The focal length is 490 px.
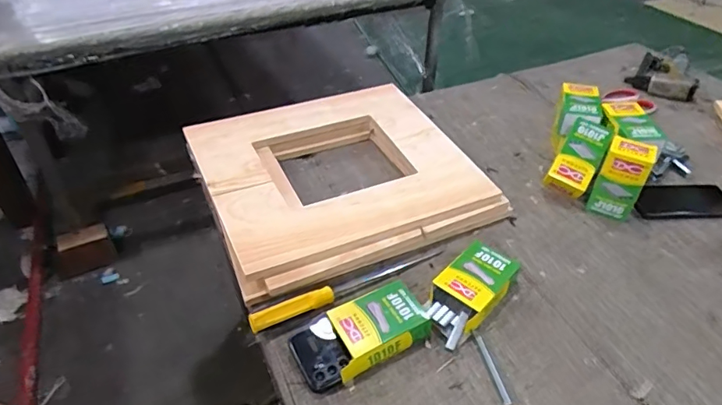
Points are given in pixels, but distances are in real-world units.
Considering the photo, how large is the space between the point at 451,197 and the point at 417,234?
0.089 metres

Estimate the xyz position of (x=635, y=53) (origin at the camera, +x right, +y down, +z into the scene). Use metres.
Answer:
(0.671, -0.366, 1.203)

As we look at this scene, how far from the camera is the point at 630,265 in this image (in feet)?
2.369

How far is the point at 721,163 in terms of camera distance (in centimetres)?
89.9

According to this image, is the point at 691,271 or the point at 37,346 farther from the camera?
the point at 37,346

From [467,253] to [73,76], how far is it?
216.9 centimetres

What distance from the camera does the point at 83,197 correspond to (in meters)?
1.542

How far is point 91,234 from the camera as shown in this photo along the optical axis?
4.554 ft

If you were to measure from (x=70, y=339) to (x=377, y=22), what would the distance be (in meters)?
1.289

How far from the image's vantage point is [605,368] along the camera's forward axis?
591 mm

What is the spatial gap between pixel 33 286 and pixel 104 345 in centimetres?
31.7

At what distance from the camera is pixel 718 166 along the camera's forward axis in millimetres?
891

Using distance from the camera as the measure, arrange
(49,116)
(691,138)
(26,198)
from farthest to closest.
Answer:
(26,198) → (49,116) → (691,138)

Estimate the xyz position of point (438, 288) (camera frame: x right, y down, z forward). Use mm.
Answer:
(103, 115, 655)

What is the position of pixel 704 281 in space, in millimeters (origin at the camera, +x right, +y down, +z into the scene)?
(485, 112, 693)

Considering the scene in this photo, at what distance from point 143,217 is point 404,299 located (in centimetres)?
121.1

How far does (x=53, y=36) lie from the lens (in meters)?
1.135

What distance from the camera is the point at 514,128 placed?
1013 mm

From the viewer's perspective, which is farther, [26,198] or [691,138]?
[26,198]

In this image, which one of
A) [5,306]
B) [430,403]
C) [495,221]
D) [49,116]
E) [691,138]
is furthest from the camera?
[5,306]

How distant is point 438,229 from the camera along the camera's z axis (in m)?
0.746

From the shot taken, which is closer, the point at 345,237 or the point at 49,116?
the point at 345,237

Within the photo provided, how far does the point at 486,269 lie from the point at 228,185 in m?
0.419
